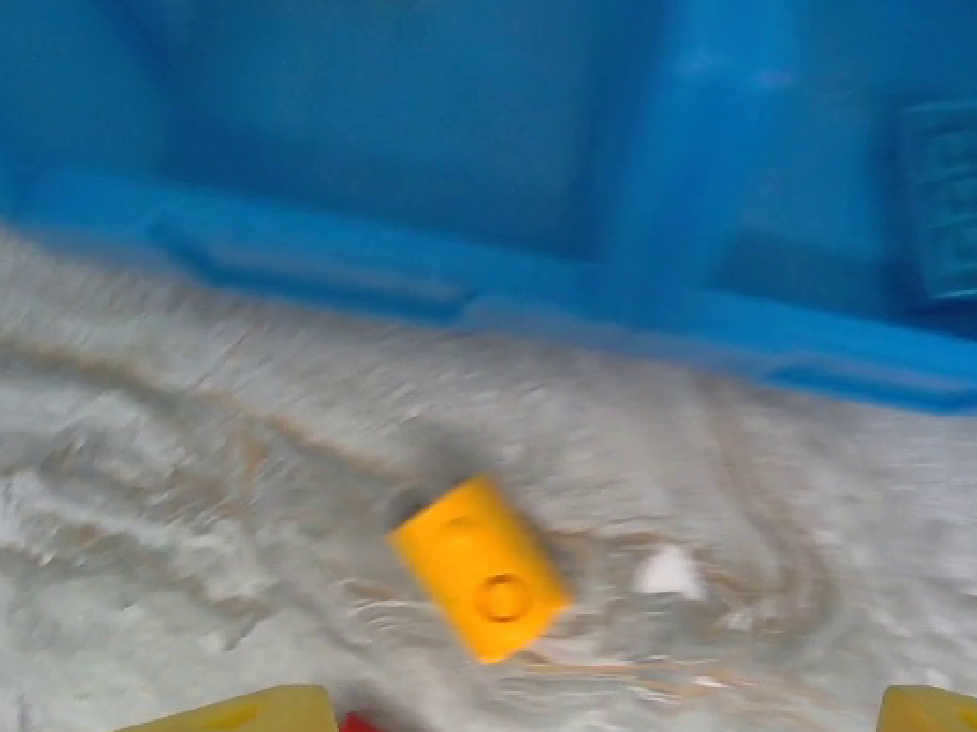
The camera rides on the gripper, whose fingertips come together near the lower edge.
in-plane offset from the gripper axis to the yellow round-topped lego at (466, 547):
3.7 cm left; 3.8 cm down
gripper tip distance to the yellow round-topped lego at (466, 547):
11.2 cm
